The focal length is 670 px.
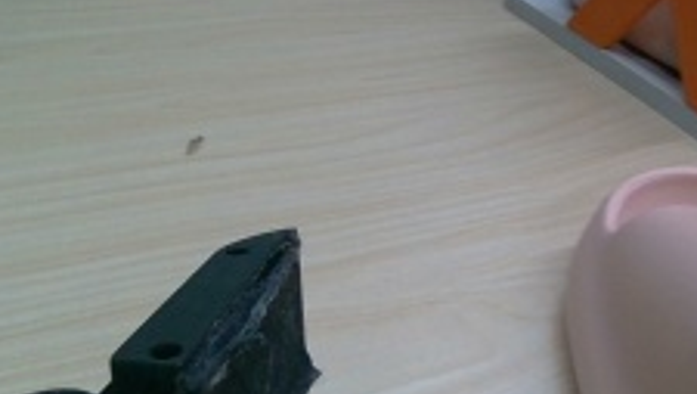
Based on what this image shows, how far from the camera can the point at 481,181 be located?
286 mm

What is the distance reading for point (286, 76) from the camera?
0.366m

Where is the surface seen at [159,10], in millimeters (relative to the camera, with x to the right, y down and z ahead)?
(-109, -110, 434)

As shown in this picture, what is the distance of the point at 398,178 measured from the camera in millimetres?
288

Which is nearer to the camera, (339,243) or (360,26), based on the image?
(339,243)

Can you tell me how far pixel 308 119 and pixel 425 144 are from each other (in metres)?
0.058

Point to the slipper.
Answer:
(679, 383)

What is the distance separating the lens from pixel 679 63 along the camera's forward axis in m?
0.347

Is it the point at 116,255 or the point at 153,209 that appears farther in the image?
the point at 153,209

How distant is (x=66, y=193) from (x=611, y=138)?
9.44 inches

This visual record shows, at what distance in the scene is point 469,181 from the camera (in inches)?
11.25

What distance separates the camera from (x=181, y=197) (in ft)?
0.907

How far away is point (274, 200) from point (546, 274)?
0.111m

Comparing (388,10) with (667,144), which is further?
(388,10)

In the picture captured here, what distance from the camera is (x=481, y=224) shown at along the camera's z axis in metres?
0.261

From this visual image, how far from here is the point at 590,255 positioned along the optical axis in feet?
0.660

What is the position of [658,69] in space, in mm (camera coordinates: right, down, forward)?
(174, -73, 360)

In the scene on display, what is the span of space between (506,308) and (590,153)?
0.118 metres
